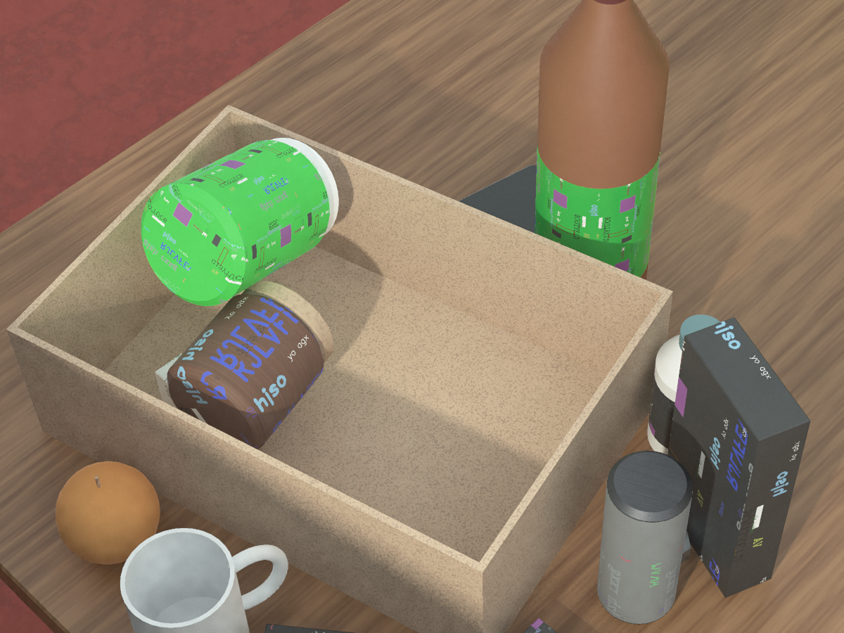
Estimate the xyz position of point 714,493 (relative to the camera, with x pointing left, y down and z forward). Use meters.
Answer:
(-0.190, 0.115, 1.066)

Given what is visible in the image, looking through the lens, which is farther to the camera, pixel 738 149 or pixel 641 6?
pixel 641 6

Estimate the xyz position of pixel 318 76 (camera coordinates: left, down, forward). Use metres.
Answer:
(0.092, -0.215, 1.465)

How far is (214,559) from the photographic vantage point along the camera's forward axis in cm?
107.6

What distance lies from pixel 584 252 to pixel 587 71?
165 millimetres

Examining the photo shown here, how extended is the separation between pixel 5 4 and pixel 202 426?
177.7 centimetres

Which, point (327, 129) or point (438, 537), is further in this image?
point (327, 129)

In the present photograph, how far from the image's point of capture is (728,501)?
104.8cm

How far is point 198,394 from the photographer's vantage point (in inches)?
44.37

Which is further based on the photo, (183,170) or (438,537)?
(183,170)

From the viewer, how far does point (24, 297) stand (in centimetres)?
130.9

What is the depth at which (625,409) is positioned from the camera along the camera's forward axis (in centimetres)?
114.8

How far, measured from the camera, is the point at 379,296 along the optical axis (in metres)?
1.29

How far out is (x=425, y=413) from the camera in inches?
47.94

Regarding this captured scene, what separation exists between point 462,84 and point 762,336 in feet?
1.22

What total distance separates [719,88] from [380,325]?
39.4 cm

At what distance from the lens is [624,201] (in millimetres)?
1163
